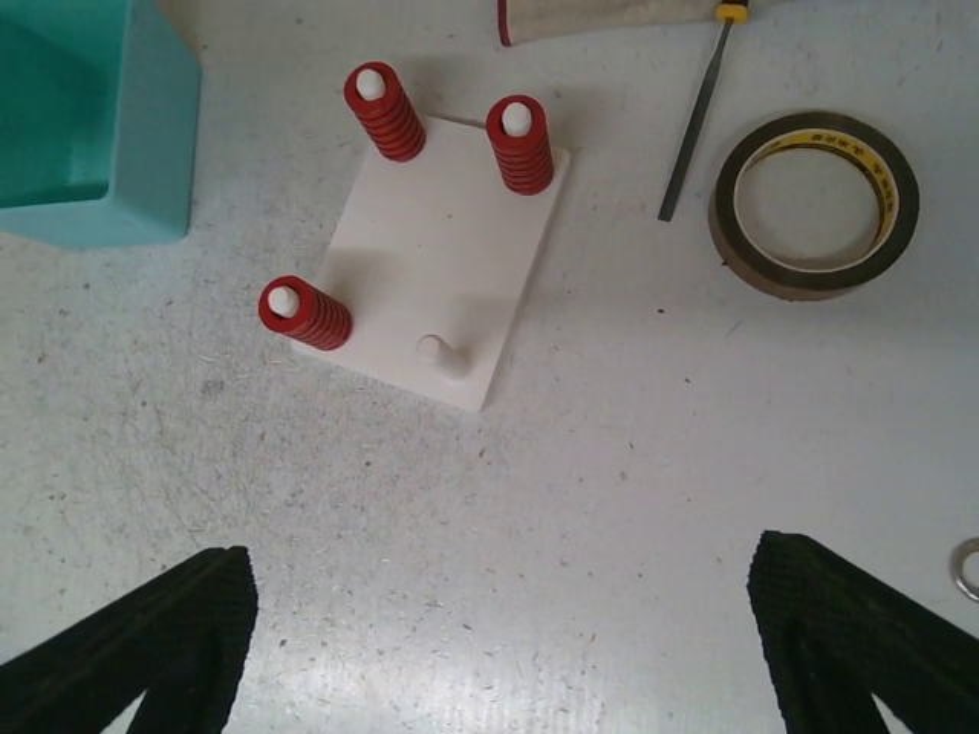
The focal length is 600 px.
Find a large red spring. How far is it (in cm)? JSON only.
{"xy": [375, 95], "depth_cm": 30.2}
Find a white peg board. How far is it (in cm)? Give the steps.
Location: (433, 248)
Edges: (385, 381), (475, 127)
Size in pixels = √((475 - 385)² + (381 - 127)²) = 269 px
Physical size ≈ 15.8 cm
Depth = focal length × physical size / size in pixels = 600 × 15.8 / 269 = 35.2 cm
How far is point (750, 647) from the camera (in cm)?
29.3
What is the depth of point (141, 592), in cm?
7.4
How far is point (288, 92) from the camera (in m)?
0.39
